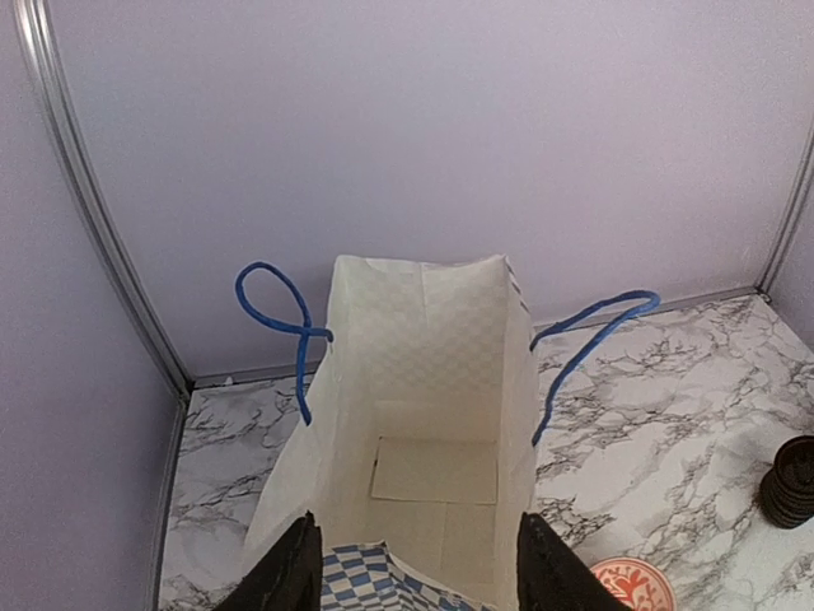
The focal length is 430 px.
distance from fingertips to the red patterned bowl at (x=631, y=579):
395 mm
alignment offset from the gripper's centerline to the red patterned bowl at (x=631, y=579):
right 219 mm, down 300 mm
